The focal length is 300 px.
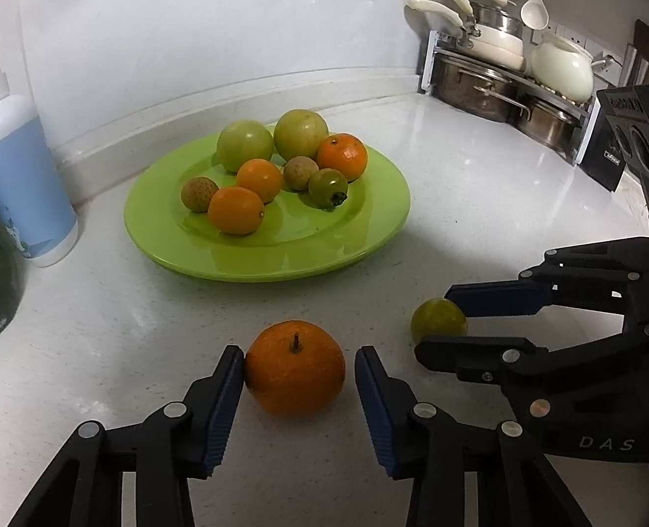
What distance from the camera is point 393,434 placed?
7.0 cm

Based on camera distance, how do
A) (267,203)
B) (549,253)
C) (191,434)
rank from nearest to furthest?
(191,434) < (549,253) < (267,203)

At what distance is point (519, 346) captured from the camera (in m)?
0.093

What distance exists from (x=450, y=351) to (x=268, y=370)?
76 mm

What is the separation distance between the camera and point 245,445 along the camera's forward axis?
4.24 inches

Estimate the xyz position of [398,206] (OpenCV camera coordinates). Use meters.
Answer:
(0.053, -0.041, 0.211)

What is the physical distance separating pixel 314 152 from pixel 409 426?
0.757ft

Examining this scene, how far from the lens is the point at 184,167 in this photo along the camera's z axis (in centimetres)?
24.3

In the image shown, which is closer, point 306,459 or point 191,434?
point 191,434

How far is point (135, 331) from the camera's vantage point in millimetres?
140

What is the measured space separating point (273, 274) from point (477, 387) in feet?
0.403

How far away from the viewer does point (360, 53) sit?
0.440m

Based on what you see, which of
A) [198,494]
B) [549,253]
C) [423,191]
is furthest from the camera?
[423,191]

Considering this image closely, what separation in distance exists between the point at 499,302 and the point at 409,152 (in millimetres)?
248

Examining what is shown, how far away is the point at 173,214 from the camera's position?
0.642 ft

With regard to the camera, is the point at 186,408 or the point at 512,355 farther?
the point at 512,355

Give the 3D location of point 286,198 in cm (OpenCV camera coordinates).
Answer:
(-2.9, -5.0, 22.9)

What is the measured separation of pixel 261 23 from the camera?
0.281 m

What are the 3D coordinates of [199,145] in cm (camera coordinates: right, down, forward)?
(-12.2, -11.9, 26.8)

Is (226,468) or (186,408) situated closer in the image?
(186,408)

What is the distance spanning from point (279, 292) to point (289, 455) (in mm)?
90

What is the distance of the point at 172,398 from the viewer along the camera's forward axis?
0.117m

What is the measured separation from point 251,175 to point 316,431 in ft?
0.547
